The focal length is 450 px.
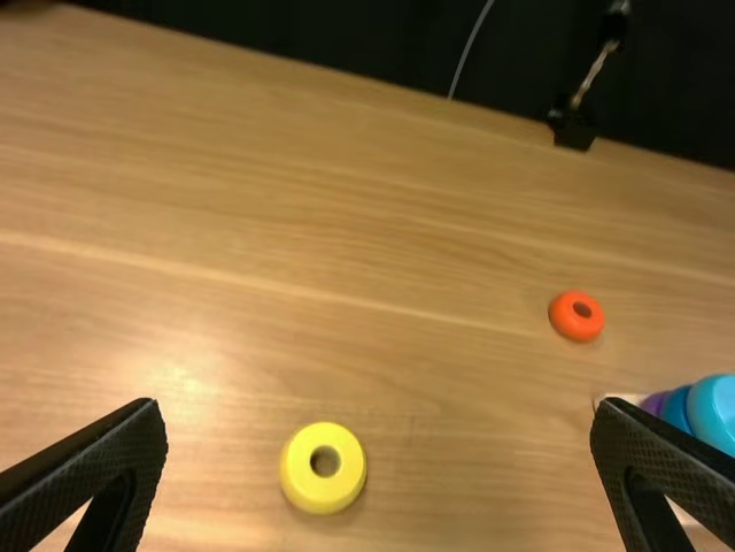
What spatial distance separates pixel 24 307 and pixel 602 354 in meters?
0.42

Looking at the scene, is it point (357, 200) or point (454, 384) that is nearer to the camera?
point (454, 384)

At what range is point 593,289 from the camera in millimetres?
412

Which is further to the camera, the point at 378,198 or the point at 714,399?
the point at 378,198

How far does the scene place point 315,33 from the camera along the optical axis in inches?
22.49

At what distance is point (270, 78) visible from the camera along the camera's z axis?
522 millimetres

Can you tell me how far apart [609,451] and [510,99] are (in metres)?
0.62

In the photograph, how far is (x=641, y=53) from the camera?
62.0 centimetres

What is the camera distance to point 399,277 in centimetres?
36.9

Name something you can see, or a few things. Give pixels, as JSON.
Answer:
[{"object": "yellow ring", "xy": [299, 469]}]

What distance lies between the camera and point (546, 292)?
0.39 metres

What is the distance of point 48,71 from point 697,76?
81.5 centimetres

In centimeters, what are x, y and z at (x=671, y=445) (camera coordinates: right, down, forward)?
(4.4, 2.5, 6.6)

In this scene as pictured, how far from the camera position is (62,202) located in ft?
1.12

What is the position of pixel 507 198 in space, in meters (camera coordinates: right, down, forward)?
(0.142, -0.079, 0.473)

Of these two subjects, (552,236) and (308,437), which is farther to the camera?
(552,236)

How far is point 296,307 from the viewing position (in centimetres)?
32.8

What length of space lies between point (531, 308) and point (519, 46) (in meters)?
0.38
